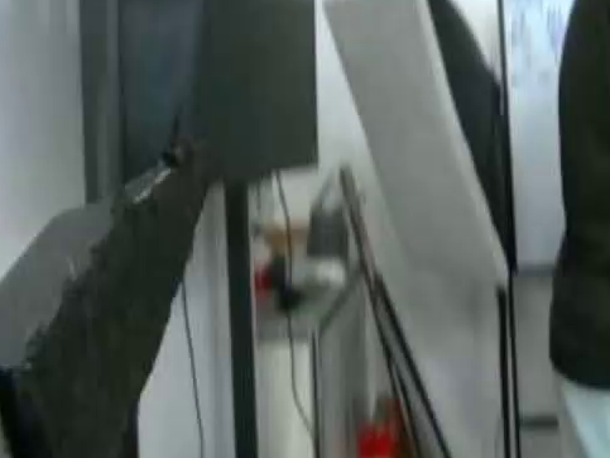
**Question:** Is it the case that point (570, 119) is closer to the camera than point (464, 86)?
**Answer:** Yes

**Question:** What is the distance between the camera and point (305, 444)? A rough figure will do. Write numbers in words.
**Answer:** One hundred eighty centimetres

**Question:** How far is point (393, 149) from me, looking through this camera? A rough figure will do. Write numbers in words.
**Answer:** One hundred seventy-eight centimetres

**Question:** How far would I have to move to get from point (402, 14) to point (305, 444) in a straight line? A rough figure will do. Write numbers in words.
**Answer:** Ninety-five centimetres

